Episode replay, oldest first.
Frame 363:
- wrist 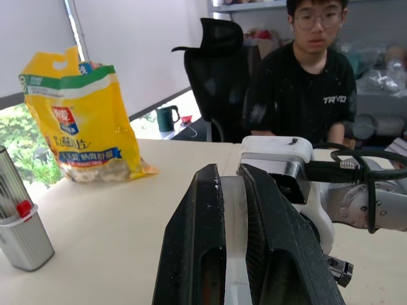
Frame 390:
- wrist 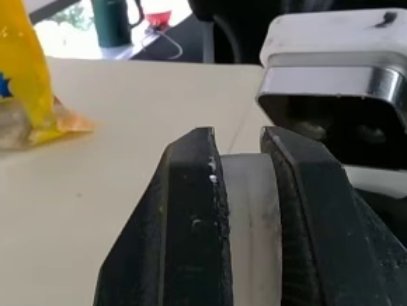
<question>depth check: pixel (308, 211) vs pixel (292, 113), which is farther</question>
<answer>pixel (292, 113)</answer>
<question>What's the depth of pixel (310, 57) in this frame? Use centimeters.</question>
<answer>approx. 15.5 cm</answer>
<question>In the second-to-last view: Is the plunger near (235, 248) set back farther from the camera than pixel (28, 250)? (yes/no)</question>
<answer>no</answer>
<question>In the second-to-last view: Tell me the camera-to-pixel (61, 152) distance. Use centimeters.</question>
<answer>approx. 55.3 cm</answer>
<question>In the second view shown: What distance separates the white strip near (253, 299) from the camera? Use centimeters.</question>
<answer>approx. 8.2 cm</answer>
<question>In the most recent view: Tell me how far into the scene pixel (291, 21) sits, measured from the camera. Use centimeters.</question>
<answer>approx. 16.5 cm</answer>
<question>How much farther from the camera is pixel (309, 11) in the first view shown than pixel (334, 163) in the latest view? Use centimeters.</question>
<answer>69.1 cm</answer>
